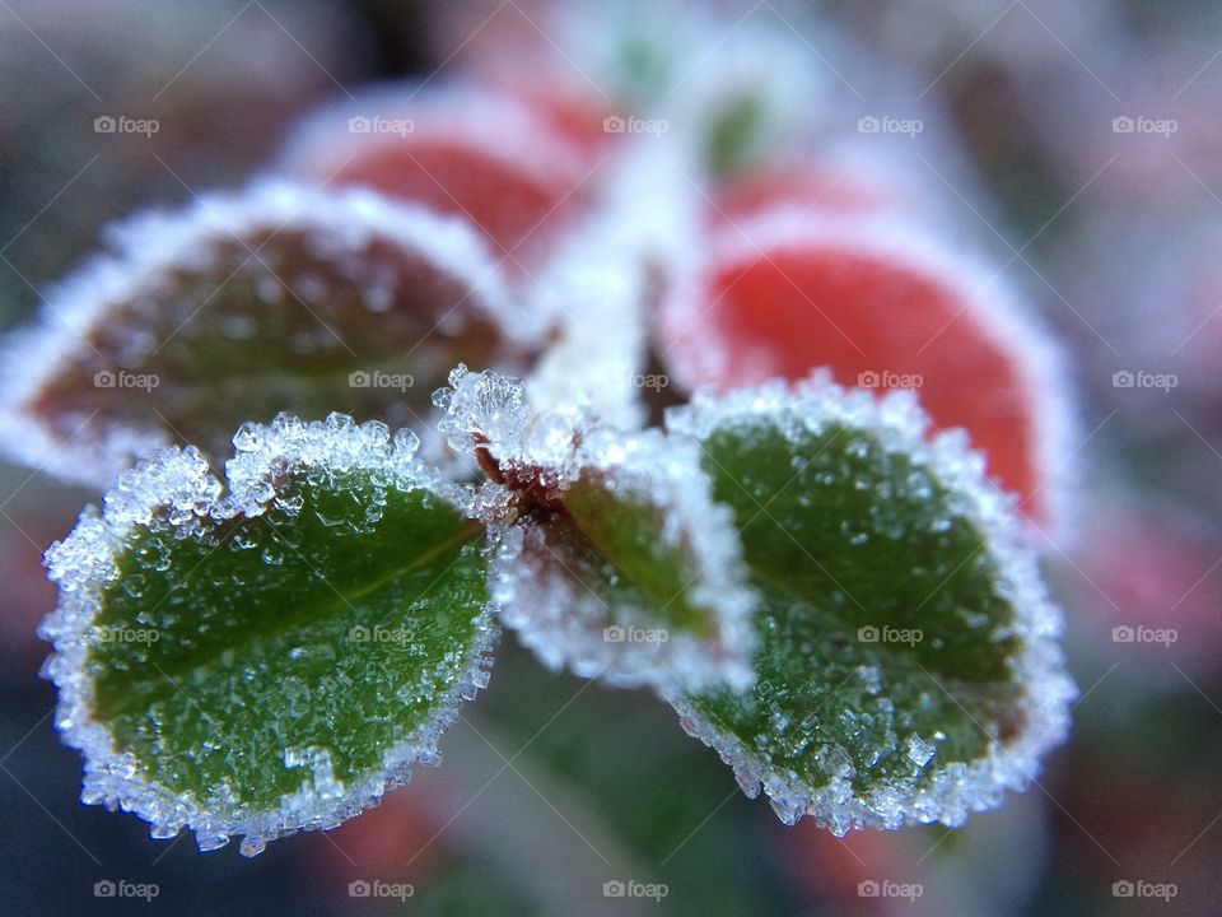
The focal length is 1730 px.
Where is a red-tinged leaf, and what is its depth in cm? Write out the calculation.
Pixel: (877, 333)
Endpoints: (698, 268), (1060, 409)
Span in pixels = sqrt((1060 - 698)^2 + (409 - 268)^2) = 388 px
True span ≈ 1.2 cm
Distance from the camera = focal length * true span / span in pixels = 1730 * 1.2 / 388 = 5.4 cm
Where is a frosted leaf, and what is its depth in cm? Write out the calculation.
Pixel: (877, 614)
Endpoints: (801, 385), (950, 824)
Span in pixels = sqrt((950 - 801)^2 + (824 - 385)^2) = 464 px
True span ≈ 1.1 cm
Distance from the camera = focal length * true span / span in pixels = 1730 * 1.1 / 464 = 4.1 cm
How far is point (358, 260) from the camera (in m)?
0.048
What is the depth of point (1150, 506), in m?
0.072
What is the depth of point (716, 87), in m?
0.068
